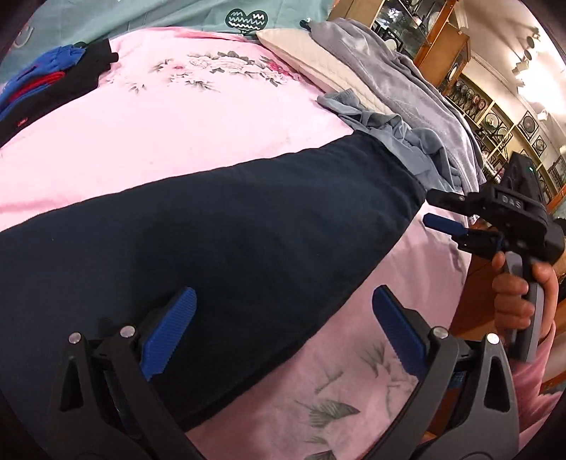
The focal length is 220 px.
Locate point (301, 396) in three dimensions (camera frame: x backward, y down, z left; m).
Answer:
(-0.093, 0.095, -0.011)

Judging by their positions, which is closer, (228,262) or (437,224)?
(228,262)

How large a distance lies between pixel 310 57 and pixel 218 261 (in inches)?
22.01

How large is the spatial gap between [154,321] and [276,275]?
76 millimetres

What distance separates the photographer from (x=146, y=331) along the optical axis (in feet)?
0.23

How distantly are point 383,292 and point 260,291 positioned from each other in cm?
6.8

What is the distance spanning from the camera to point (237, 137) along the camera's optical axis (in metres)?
0.23

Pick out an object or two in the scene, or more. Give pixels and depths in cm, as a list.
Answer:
- dark navy pants [219,234]: 13.4 cm
- pink floral bedspread [177,117]: 21.7 cm

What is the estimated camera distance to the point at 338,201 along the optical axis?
182 millimetres

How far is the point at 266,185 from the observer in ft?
0.55

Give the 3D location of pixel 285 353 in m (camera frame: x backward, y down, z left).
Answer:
(-0.106, 0.071, -0.001)

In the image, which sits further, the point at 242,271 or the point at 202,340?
the point at 242,271

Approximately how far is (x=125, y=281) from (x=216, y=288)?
5.5 centimetres

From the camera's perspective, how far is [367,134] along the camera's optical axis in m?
0.25

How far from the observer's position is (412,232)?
8.22 inches

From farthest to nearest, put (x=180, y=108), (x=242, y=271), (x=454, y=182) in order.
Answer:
1. (x=454, y=182)
2. (x=180, y=108)
3. (x=242, y=271)

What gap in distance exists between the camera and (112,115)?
0.610 ft

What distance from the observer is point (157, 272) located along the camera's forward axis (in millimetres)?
107
